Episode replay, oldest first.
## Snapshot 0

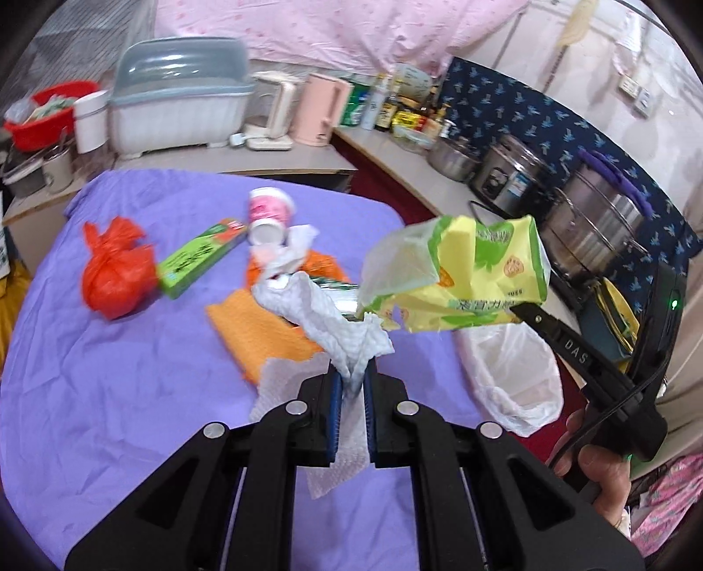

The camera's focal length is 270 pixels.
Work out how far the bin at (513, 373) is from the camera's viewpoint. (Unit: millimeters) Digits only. 502
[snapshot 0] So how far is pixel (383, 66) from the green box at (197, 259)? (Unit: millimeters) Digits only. 1132
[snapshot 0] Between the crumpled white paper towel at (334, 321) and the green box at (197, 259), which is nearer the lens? crumpled white paper towel
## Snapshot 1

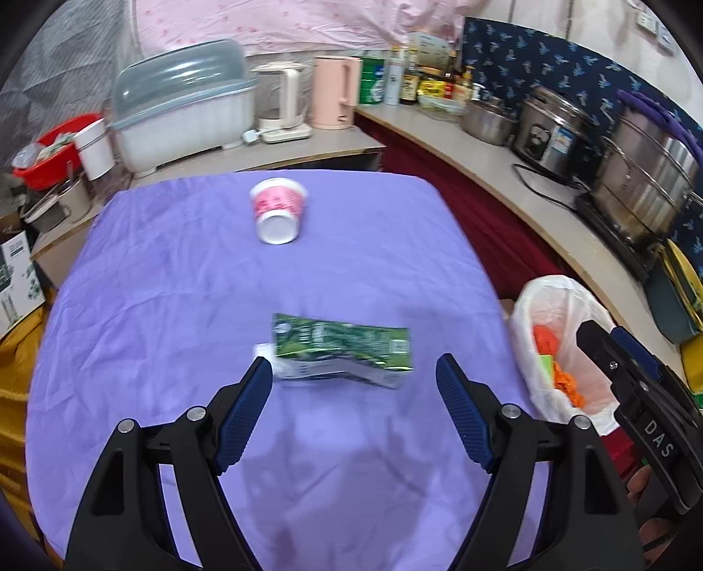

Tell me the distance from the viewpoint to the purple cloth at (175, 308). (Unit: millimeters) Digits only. 267
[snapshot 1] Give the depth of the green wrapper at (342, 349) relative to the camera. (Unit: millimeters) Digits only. 210
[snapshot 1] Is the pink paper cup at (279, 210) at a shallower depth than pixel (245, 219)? yes
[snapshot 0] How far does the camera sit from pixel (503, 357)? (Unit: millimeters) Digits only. 527
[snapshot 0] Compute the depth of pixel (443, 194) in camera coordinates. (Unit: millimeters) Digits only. 732
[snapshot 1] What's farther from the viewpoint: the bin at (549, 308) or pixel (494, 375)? bin at (549, 308)
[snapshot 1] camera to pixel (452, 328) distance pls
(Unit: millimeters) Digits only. 301
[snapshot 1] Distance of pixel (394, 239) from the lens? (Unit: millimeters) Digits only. 389
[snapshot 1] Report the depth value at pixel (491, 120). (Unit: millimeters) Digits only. 639
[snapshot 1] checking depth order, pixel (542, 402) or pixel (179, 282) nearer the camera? pixel (542, 402)
